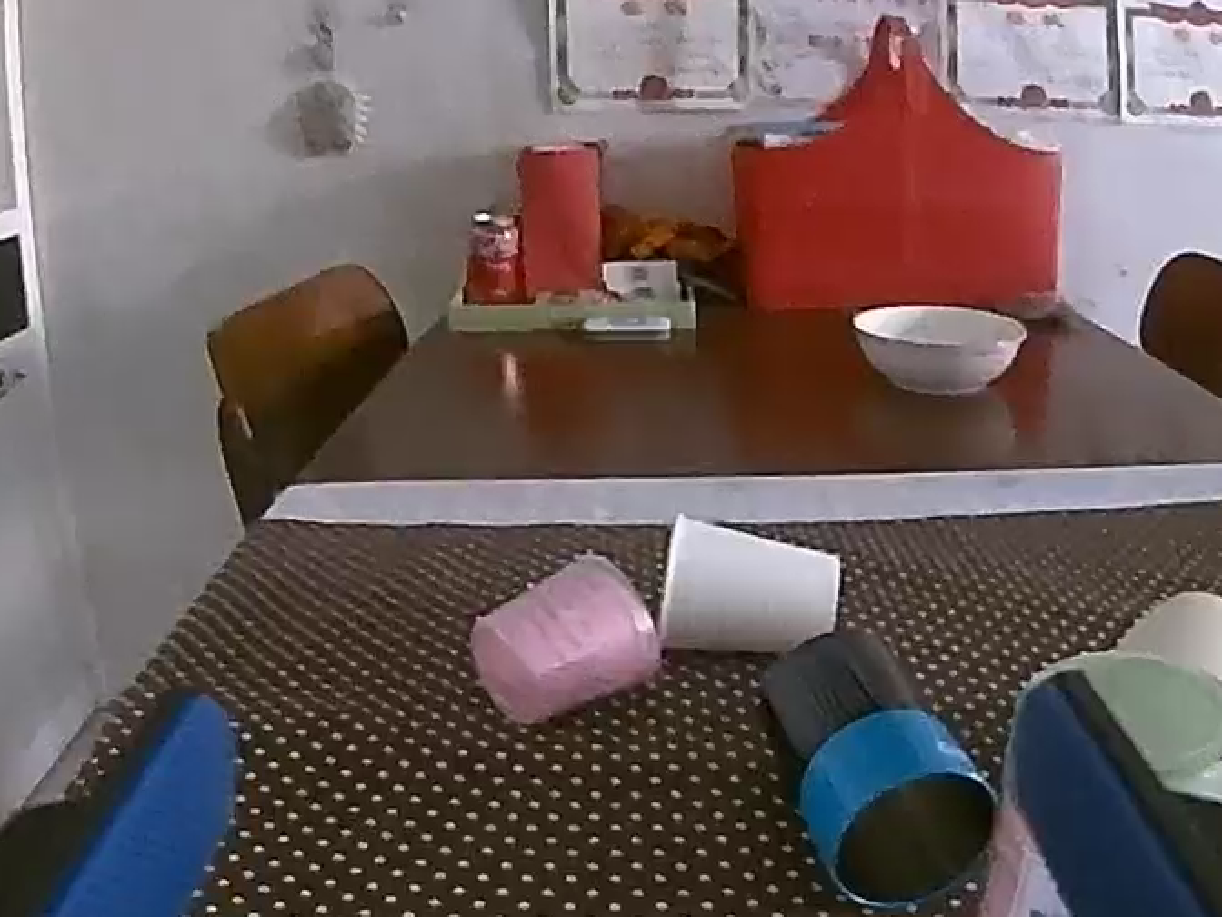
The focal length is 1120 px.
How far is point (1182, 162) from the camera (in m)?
1.536
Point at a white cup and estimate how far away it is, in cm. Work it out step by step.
Pixel: (744, 592)
Edge pixels: (664, 581), (837, 600)
Apparent span = sqrt((837 - 664)^2 + (600 - 581)^2) = 174 px
Physical span: about 9.1 cm
Distance = focal length * physical span / apparent span = 1120 * 9.1 / 174 = 58.6 cm
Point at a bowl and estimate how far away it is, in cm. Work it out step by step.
Pixel: (946, 353)
Edge pixels: (862, 351), (1017, 351)
Apparent span = 1017 - 862 = 155 px
Physical span: about 15.1 cm
Distance = focal length * physical span / apparent span = 1120 * 15.1 / 155 = 109.1 cm
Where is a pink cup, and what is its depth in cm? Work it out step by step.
Pixel: (571, 641)
Edge pixels: (489, 695), (640, 601)
Apparent span = sqrt((640 - 489)^2 + (695 - 601)^2) = 178 px
Physical span: about 8.5 cm
Distance = focal length * physical span / apparent span = 1120 * 8.5 / 178 = 53.5 cm
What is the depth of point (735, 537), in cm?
57.5
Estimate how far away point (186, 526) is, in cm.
173.0
